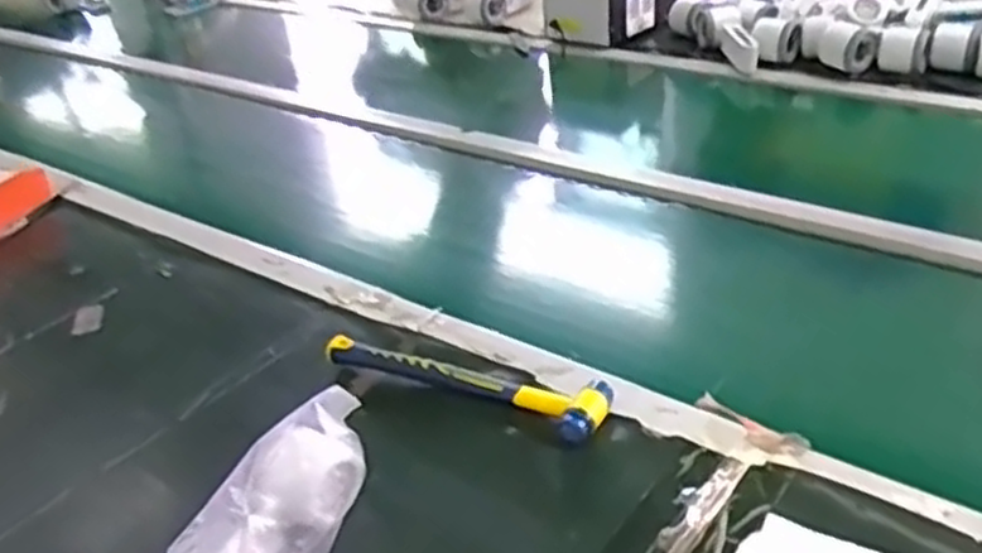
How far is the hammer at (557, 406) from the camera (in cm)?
74.3
